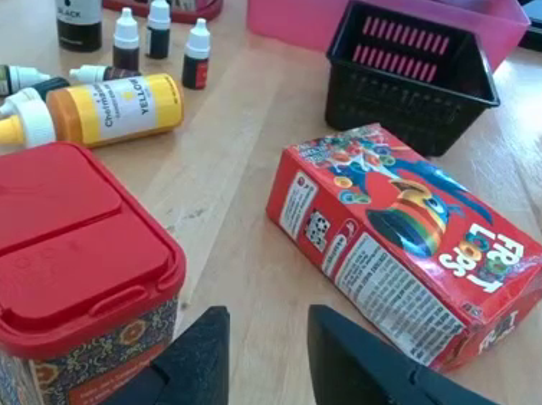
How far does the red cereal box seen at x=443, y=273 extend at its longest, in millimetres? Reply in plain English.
It's about 126mm long.
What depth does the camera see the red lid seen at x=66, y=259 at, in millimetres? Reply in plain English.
Estimated at 113mm.
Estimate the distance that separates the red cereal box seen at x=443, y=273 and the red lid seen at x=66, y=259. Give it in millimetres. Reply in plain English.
roughly 146mm
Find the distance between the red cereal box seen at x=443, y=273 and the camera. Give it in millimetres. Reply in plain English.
The red cereal box seen at x=443, y=273 sits about 185mm away.
